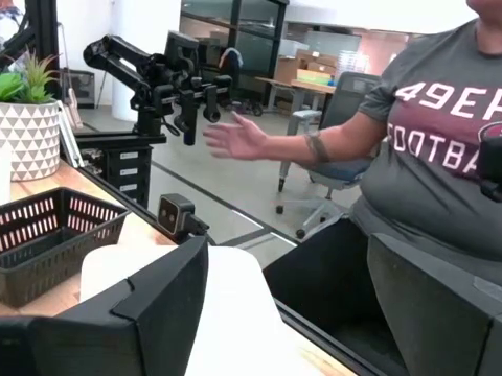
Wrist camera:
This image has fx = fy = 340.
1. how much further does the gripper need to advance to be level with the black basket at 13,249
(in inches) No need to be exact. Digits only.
9
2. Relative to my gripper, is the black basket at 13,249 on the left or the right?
left
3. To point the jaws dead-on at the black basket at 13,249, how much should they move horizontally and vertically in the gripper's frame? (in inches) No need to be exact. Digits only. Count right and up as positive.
(-11, -5)
